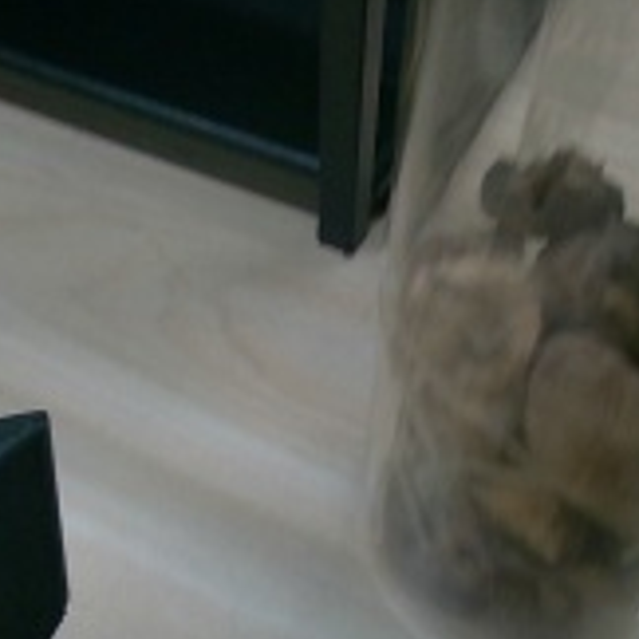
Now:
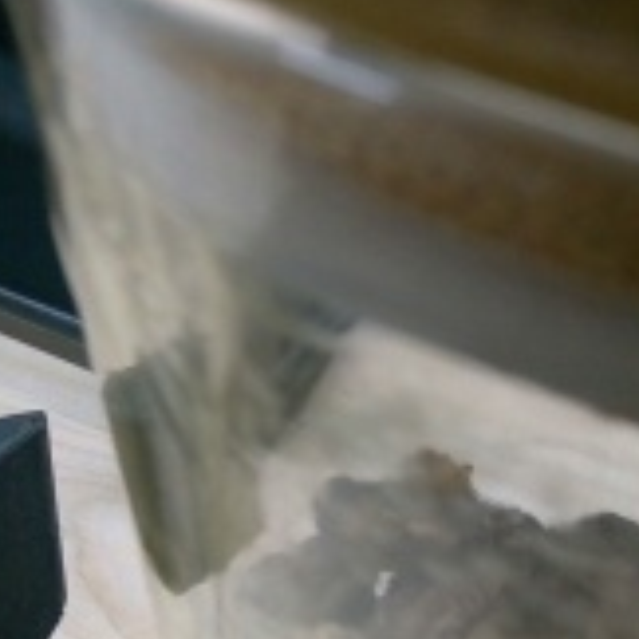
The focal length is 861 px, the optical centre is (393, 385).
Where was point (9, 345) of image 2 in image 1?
[141, 160]
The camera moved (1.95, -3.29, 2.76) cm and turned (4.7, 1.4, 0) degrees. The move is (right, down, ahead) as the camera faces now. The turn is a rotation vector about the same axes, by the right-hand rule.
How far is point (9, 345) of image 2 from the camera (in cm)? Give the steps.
Same point in image 1: (141, 160)
Lens distortion: small
Corrected for the turn = (141, 160) rotated by (-4.7, -1.4, 0) degrees = (123, 233)
Parallax in x = 123 − 9 = 114 px
Pixels from centre = 123 − 393 = -270 px
Depth = (focal length × move right − pixels from centre × move ahead) ÷ parallax = (861 × 1.95 − (-270) × 2.76) ÷ 114 = (1678.95 − (-745.2)) ÷ 114 = 2424.15 ÷ 114 = 21.3 cm
